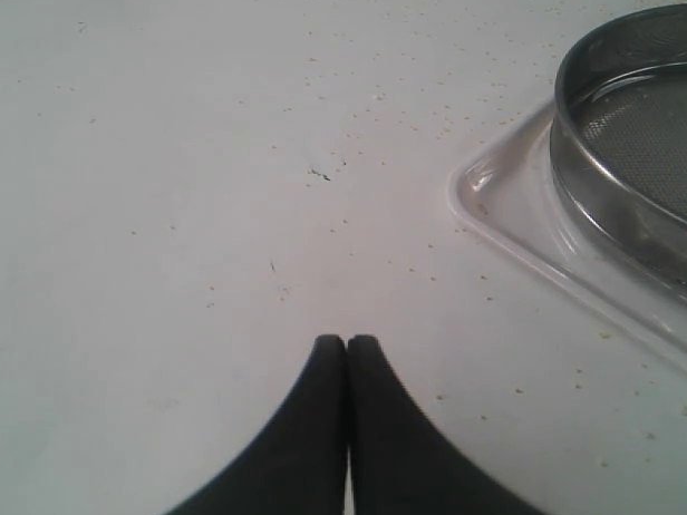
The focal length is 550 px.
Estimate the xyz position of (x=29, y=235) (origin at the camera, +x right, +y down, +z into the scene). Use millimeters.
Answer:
(-165, -12, 289)

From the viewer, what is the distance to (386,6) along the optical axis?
17.23 inches

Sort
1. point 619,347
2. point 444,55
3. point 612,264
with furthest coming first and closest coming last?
1. point 444,55
2. point 612,264
3. point 619,347

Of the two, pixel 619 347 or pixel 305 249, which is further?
pixel 305 249

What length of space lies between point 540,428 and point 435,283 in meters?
0.077

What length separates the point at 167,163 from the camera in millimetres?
324

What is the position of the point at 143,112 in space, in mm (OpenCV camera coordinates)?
(-132, -96, 358)

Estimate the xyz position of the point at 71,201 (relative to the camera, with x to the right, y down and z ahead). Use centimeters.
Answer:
(-15.1, -3.2, 30.5)

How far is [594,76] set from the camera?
318 mm

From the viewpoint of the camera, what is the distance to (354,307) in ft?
0.846

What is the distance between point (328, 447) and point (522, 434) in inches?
6.52

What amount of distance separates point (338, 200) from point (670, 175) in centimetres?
17.7

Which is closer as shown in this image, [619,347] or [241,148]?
[619,347]

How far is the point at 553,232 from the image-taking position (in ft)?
0.930

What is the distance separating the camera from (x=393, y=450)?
0.076 m

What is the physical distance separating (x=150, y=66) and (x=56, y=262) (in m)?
0.182

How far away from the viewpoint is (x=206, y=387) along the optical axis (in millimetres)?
233

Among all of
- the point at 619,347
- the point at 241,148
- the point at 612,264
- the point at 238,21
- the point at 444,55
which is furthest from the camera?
the point at 238,21

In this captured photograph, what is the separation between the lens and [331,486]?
6.8 cm

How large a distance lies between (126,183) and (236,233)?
79 millimetres

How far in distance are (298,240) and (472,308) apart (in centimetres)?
9.3

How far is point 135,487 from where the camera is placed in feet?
0.686

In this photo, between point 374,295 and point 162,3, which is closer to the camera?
point 374,295
